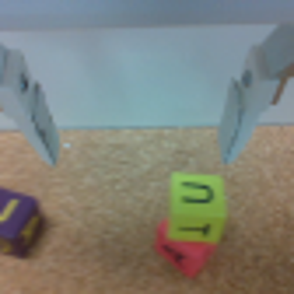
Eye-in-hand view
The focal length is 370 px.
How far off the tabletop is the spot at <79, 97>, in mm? 35 millimeters
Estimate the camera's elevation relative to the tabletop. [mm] 274 millimeters
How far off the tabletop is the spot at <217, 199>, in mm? 71 millimeters
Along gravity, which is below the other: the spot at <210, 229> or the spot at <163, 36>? the spot at <210, 229>
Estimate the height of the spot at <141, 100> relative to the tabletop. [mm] 31 millimeters
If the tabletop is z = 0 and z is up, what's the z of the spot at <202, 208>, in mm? 71 millimeters
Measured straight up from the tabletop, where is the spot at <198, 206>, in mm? 71 millimeters
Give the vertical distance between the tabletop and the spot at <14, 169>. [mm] 0 millimeters
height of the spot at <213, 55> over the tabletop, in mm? 78 millimeters
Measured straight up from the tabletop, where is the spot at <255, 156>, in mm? 0 millimeters
